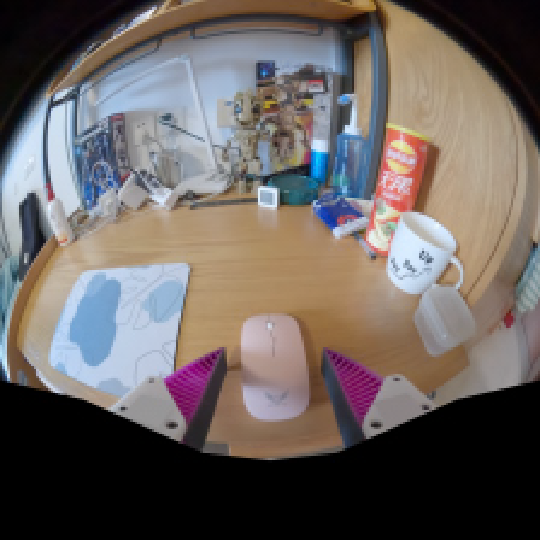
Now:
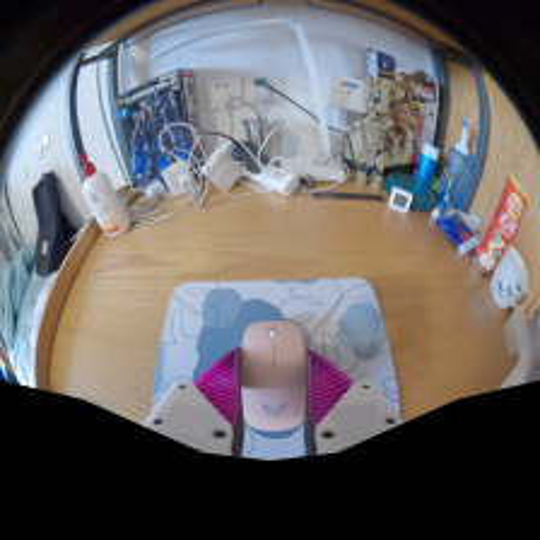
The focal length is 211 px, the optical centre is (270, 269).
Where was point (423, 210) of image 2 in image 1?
[301, 204]
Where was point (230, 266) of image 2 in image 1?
[110, 260]
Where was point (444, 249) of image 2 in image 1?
[309, 234]
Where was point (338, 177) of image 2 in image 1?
[218, 187]
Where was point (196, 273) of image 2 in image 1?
[93, 265]
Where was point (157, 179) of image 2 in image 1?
[98, 203]
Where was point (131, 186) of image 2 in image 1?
[82, 210]
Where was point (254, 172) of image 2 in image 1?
[150, 194]
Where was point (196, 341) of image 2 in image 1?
[78, 303]
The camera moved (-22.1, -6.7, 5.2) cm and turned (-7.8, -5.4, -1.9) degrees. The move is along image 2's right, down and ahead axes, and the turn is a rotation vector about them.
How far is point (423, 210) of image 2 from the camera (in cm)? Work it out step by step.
Match in image 1: (301, 204)
Lens distortion: too large to triangulate
Estimated depth: about 35.7 cm
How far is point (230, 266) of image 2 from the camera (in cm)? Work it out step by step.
Match in image 1: (110, 260)
Lens distortion: too large to triangulate
Estimated depth: about 28.8 cm
